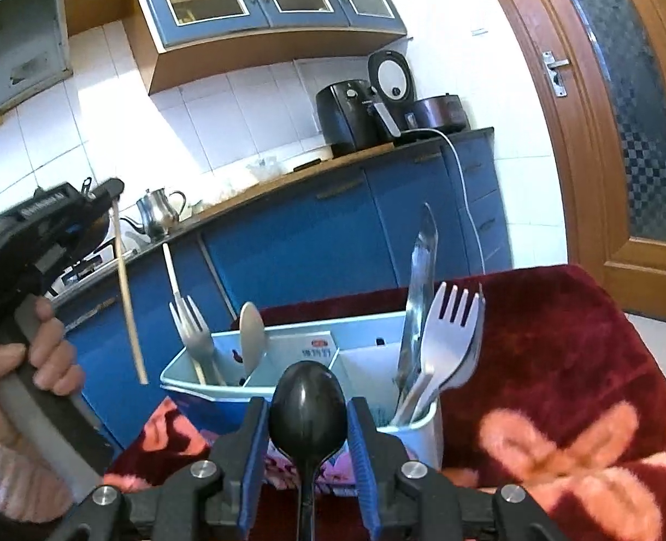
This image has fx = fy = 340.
Input: Out of point <463, 451> and point <208, 382>, which is closer in?
Output: point <463, 451>
Input: Out of point <158, 475> and point <214, 497>, which is closer in?
Output: point <214, 497>
Input: Out of point <167, 469> and point <434, 163>, which is closer in?
Output: point <167, 469>
